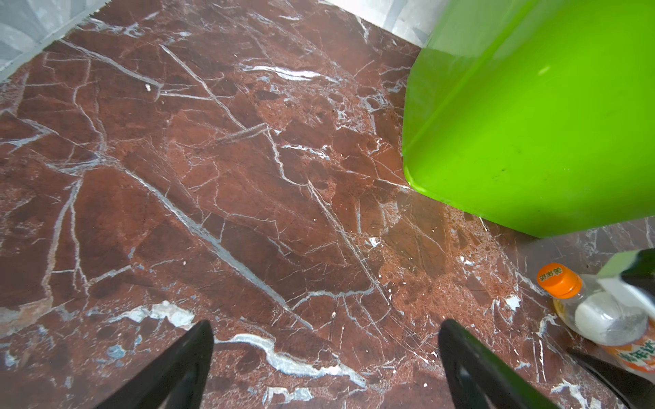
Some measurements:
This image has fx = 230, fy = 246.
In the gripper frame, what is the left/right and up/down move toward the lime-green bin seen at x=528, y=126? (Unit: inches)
It's 6.1 inches to the right and 2.3 inches up in the gripper's frame.

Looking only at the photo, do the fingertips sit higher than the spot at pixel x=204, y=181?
No.

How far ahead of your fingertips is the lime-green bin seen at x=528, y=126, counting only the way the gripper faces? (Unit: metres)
Roughly 0.115 metres.

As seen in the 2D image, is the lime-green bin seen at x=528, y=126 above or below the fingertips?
The lime-green bin seen at x=528, y=126 appears above the fingertips in the 2D image.

